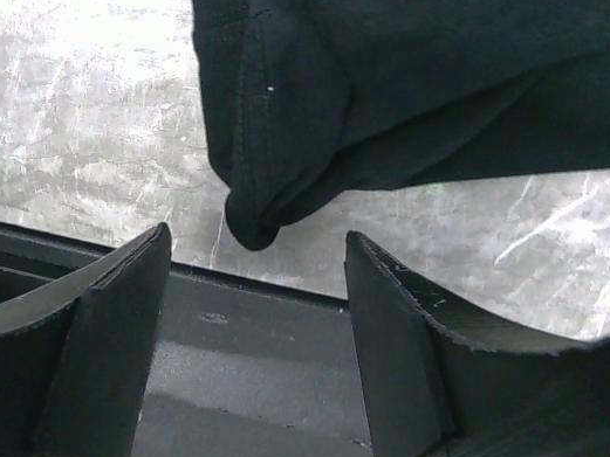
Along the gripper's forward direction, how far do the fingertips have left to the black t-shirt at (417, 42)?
Around 4 cm
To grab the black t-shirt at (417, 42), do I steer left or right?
Right
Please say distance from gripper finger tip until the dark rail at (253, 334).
Around 6 cm
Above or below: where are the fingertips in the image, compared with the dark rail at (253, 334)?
Above
